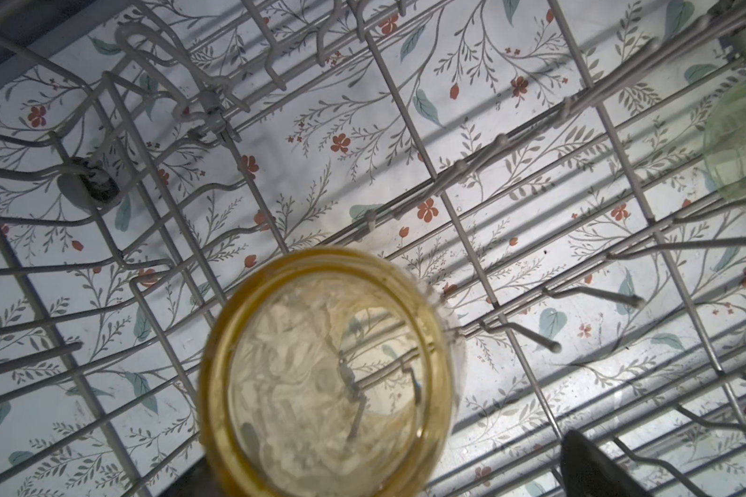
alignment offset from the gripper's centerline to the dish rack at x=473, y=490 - 5.6 cm right / 17.2 cm down
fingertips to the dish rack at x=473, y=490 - 20.1 cm
